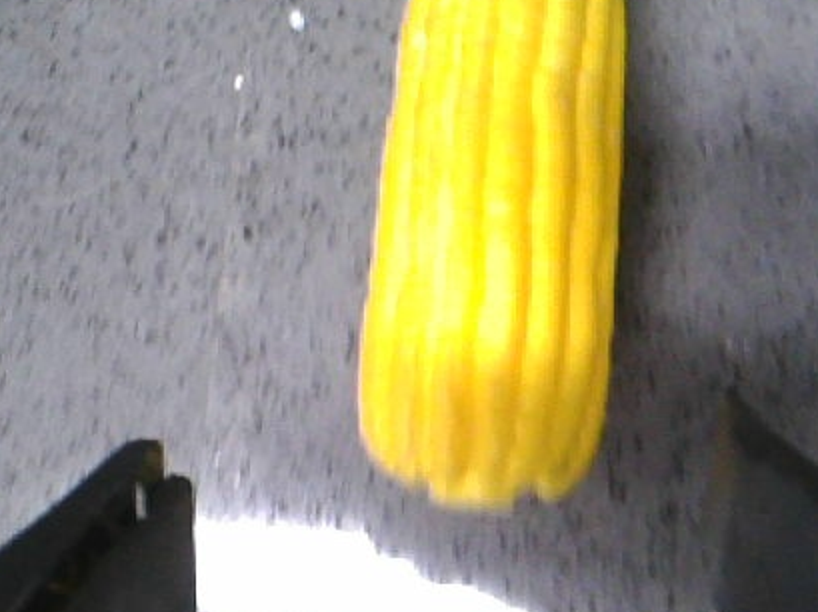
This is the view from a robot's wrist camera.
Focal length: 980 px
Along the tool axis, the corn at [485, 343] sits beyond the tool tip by 2.8 inches.
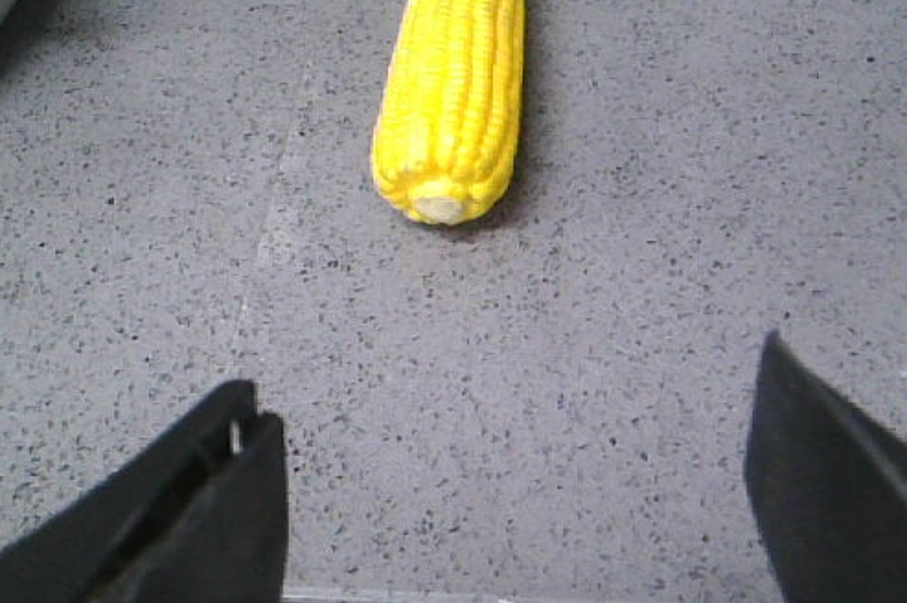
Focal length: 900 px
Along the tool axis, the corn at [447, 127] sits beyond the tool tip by 7.7 inches.
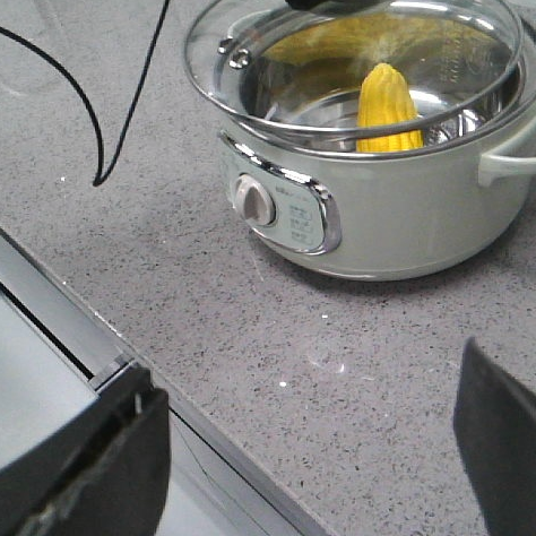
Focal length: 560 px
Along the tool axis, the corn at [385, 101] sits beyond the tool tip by 14.0 inches.
